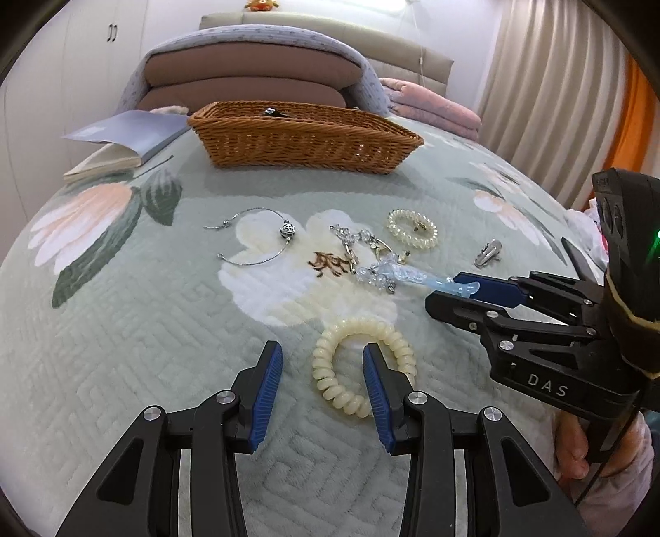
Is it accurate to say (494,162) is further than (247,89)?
Yes

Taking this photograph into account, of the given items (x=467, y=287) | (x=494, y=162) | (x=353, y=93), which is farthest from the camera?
(x=494, y=162)

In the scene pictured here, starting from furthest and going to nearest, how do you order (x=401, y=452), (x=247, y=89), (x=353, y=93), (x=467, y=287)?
(x=353, y=93) → (x=247, y=89) → (x=467, y=287) → (x=401, y=452)

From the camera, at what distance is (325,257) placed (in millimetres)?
173

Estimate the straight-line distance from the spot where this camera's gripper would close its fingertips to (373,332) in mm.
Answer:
27

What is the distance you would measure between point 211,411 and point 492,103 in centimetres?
255.9

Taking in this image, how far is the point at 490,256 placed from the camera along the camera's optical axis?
0.693 ft

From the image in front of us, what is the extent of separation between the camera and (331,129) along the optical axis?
22.6 centimetres

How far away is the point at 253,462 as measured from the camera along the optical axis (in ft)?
0.27

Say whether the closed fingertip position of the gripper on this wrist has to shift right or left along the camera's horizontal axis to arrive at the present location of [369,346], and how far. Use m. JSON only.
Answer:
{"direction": "right", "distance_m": 0.021}

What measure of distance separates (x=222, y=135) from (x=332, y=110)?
0.23m

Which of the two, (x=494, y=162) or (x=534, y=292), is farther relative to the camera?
(x=494, y=162)

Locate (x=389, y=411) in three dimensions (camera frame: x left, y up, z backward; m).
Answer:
(-0.020, -0.041, -0.073)

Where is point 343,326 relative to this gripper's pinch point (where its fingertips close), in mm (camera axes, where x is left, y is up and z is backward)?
(-10, 12, -1)

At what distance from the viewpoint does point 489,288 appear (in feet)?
0.48

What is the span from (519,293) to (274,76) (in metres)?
0.73

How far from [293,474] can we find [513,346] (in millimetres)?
107

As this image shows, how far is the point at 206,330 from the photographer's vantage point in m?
0.12

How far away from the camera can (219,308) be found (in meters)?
0.13

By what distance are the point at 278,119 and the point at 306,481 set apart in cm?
27.7

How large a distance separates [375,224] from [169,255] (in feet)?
0.55

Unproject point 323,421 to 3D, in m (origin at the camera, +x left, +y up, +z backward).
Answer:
(0.001, -0.061, -0.101)

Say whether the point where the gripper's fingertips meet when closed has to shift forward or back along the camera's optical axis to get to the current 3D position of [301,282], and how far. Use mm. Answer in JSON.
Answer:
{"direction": "forward", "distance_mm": 23}

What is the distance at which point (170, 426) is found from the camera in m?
0.06

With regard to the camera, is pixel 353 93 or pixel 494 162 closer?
pixel 353 93

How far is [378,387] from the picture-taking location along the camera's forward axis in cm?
8.7

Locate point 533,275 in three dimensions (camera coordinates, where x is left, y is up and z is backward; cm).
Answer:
(-15.5, 0.5, -14.3)
